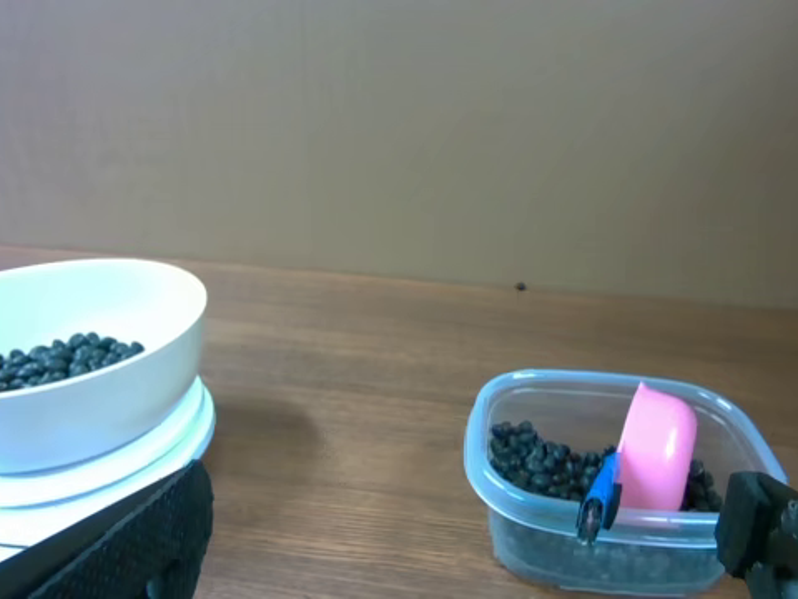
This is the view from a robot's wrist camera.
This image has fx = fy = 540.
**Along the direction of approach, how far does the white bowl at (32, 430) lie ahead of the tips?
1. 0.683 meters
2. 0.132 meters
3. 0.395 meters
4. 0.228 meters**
2

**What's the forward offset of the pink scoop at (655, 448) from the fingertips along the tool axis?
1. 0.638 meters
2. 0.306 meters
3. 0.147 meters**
3

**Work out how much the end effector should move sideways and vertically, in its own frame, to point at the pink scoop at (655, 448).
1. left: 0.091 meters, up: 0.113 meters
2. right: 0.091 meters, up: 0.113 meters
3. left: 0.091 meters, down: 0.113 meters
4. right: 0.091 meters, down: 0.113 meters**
4

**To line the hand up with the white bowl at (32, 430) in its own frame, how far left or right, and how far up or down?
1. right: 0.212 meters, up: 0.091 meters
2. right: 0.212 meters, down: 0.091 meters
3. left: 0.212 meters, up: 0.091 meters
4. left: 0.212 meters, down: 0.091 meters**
4

